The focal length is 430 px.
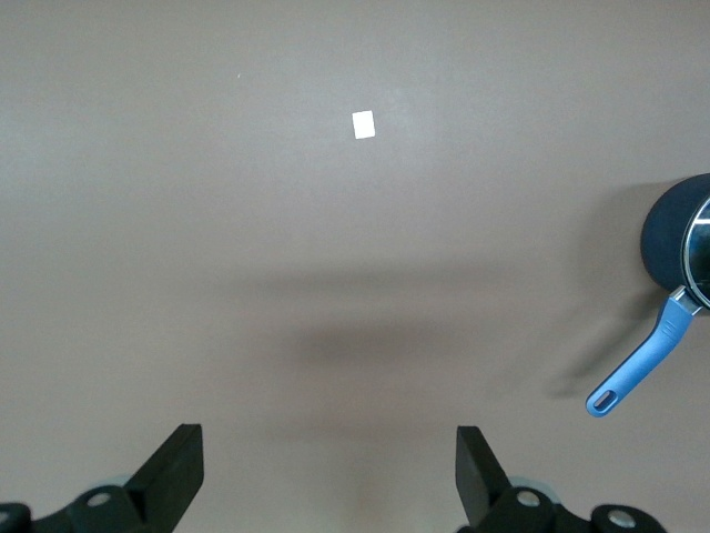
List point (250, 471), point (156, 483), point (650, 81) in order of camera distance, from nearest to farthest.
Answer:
point (156, 483), point (650, 81), point (250, 471)

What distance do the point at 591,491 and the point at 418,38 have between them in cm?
66.0

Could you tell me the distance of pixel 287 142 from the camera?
1.738 feet

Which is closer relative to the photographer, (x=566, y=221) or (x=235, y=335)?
(x=566, y=221)

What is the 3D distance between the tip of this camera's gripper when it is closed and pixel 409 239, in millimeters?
406

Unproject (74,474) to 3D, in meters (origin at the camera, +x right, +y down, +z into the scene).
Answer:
(-0.426, 0.305, 0.640)

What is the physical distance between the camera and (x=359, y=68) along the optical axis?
51.0cm

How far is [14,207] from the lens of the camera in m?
0.557

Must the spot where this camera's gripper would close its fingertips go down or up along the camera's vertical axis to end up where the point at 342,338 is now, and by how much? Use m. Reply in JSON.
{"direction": "down", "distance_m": 0.028}

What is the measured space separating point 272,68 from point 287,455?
52.2 cm

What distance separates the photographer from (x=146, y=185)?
546mm

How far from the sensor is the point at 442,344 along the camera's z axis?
578mm

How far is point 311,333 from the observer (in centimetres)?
58.1

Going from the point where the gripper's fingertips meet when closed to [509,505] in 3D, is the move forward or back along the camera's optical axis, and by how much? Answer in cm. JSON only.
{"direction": "back", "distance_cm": 6.3}

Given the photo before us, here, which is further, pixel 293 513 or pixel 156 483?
pixel 293 513

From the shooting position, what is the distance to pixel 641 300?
1.827ft

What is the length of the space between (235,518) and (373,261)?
0.447 meters

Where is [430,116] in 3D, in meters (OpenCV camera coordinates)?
(0.088, -0.188, 0.518)

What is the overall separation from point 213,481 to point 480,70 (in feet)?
2.197

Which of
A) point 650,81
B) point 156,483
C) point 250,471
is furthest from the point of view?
point 250,471

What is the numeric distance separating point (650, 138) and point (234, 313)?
0.567 meters

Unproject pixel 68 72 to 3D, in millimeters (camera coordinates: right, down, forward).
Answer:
(-355, -243, 521)

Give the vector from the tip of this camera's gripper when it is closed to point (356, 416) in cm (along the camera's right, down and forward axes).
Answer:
(0.8, 14.2, 44.0)

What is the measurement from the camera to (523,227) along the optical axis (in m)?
0.542

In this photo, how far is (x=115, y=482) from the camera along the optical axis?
25.17 inches

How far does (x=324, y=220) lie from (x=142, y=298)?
0.270m

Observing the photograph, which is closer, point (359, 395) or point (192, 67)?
point (192, 67)
